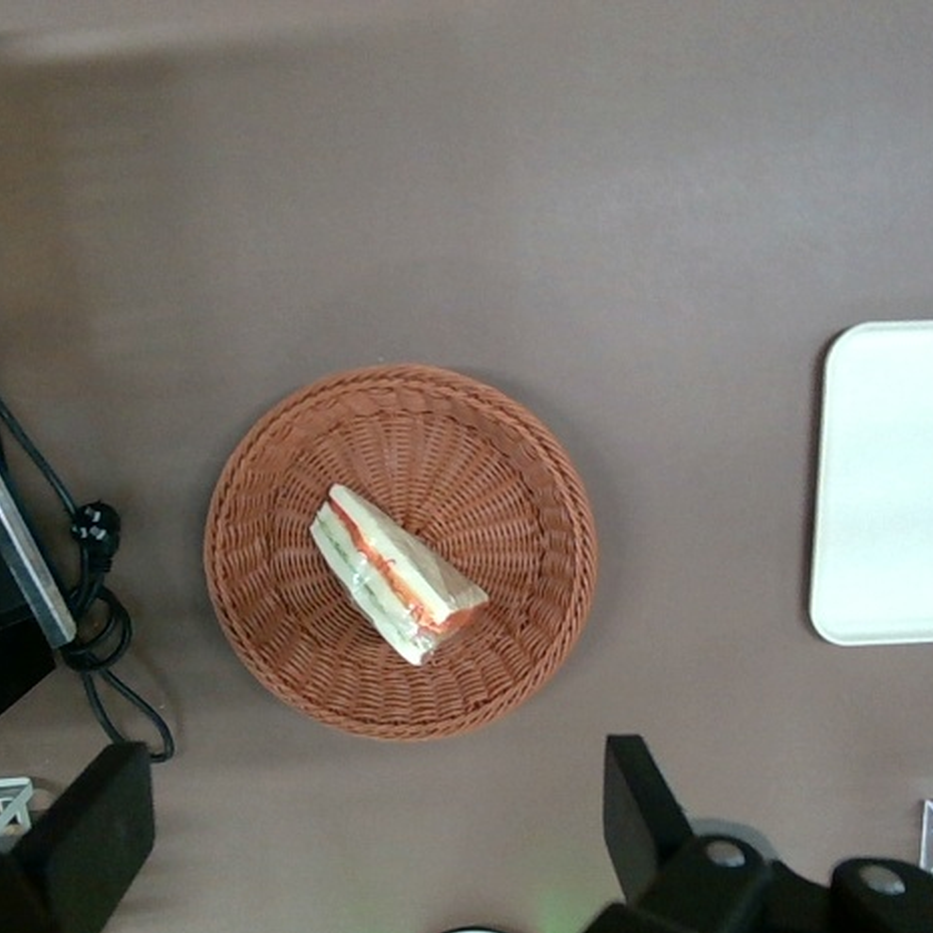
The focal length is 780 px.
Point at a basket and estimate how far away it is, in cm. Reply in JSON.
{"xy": [430, 442], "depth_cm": 60.1}
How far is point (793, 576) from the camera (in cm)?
64.8
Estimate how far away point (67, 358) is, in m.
0.599
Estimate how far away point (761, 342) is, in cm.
60.6
